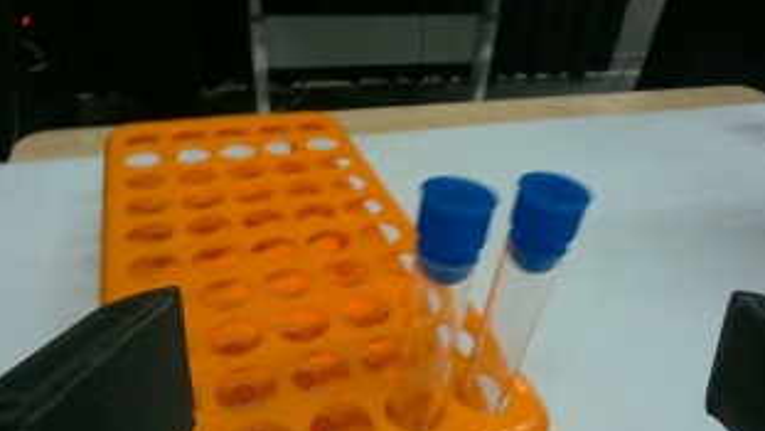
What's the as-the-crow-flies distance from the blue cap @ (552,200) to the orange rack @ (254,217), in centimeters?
15.2 cm.
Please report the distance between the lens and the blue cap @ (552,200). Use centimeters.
11.6 cm.
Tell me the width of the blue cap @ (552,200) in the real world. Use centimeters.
1.5 cm.
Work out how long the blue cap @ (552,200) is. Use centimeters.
2.2 cm.
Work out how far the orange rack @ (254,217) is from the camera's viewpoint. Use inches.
9.2 in.
